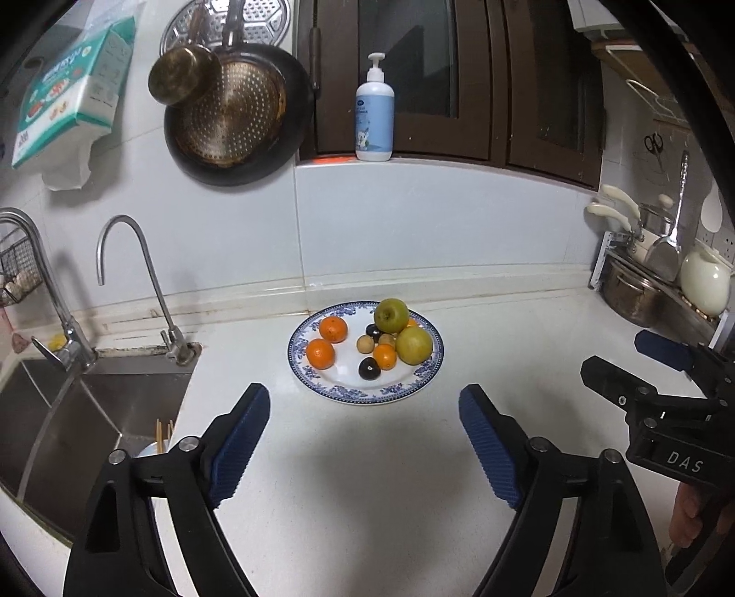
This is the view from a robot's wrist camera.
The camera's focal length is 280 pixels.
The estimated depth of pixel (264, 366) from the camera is 0.37 m.
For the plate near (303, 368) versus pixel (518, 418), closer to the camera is pixel (518, 418).
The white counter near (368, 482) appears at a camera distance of 0.23 m.
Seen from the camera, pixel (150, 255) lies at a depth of 0.38 m.
